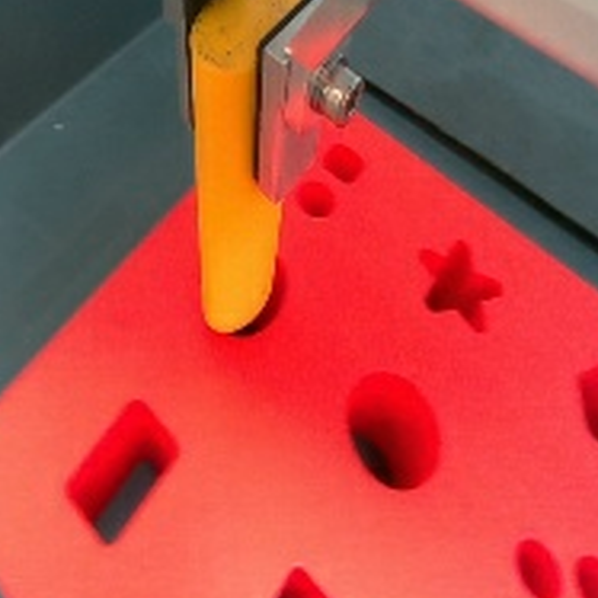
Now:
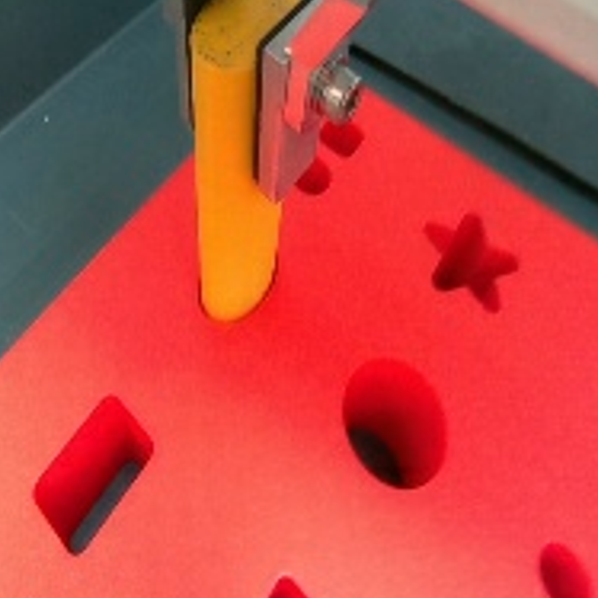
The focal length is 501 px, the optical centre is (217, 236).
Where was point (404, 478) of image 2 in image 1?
[399, 480]
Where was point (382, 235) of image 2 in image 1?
[380, 258]
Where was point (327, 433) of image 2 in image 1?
[333, 438]
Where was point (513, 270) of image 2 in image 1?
[496, 294]
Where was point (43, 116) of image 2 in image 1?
[55, 124]
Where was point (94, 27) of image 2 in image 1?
[103, 40]
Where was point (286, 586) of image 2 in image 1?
[298, 576]
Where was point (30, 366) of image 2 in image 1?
[59, 370]
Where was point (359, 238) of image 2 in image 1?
[360, 260]
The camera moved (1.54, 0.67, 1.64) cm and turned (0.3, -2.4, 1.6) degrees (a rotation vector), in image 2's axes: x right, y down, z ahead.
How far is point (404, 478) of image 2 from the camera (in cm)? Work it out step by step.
Same point in image 1: (399, 480)
Lens distortion: small, but non-square pixels can throw off triangulation
Depth by eye ≈ 20.0 cm
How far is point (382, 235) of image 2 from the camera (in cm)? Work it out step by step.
Same point in image 1: (380, 258)
Lens distortion: small
Corrected for the turn = (380, 258) rotated by (-0.3, 2.4, -1.6) degrees = (404, 256)
Disparity in x = 404 - 382 = 22 px
Pixels from centre = 404 - 217 = 187 px
Depth = (focal length · move right - pixels from centre · move ahead) / disparity = (501 · 1.54 - 187 · 1.64) / 22 = (771.54 - 306.68) / 22 = 464.86 / 22 = 21.1 cm
